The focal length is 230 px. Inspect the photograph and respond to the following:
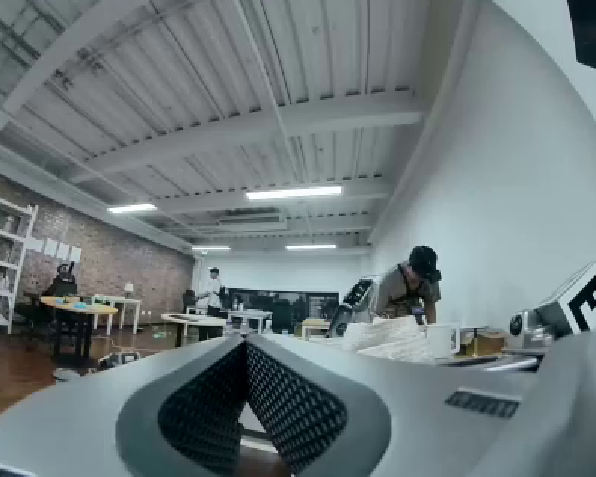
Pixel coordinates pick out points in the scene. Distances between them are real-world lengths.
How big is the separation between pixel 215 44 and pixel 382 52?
1.39 m

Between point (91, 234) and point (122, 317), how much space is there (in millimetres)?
2085

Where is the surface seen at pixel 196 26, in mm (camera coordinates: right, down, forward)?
(-676, -1602, 1181)

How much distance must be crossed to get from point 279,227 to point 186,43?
3692 millimetres

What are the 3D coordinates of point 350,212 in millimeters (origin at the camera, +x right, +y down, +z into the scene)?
(1163, -567, 5040)

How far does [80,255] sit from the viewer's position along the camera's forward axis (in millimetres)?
3174

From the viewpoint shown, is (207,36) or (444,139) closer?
(207,36)

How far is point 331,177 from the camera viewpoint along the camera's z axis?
3.60 meters

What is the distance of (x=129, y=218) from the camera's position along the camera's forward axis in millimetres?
4249

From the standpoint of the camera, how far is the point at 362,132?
2.54 meters

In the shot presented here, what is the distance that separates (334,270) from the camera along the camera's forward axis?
5.10 meters

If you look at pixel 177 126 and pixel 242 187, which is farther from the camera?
pixel 242 187

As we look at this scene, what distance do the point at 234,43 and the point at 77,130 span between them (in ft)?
8.12

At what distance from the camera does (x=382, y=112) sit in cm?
191.9

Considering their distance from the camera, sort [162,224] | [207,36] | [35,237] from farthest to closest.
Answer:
[162,224] > [35,237] > [207,36]

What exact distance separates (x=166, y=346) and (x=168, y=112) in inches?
155.03

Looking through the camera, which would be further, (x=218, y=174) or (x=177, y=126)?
(x=218, y=174)

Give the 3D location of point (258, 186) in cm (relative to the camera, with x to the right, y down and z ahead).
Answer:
(-66.6, -90.8, 385.0)

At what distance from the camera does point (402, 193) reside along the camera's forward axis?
3.36 metres

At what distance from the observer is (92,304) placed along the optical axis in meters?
1.91

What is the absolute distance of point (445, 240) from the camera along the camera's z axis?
2.16 meters

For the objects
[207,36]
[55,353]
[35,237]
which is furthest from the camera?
[35,237]

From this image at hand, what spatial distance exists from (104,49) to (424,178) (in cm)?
349.3
